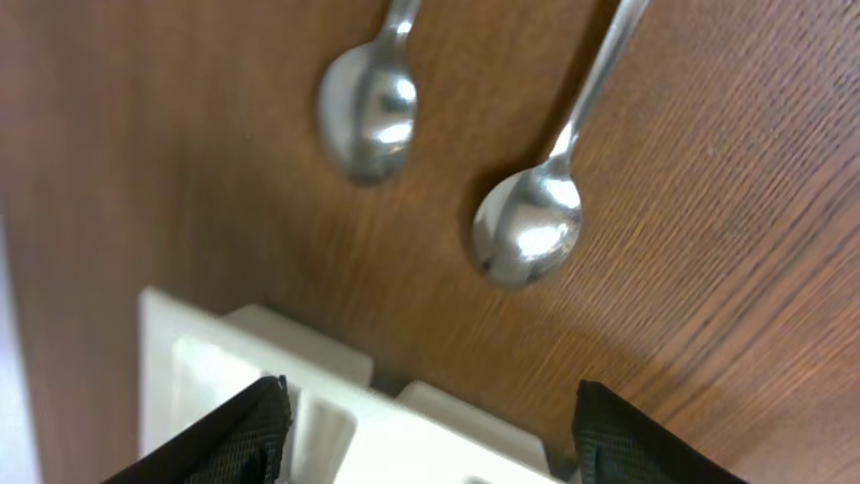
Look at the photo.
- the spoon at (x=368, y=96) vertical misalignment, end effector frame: 5.1 cm up
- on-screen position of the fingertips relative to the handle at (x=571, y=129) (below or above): Below
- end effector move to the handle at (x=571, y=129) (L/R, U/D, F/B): 5.6 cm to the right / 4.0 cm up / 10.1 cm forward
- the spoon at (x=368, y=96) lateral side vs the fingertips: Left
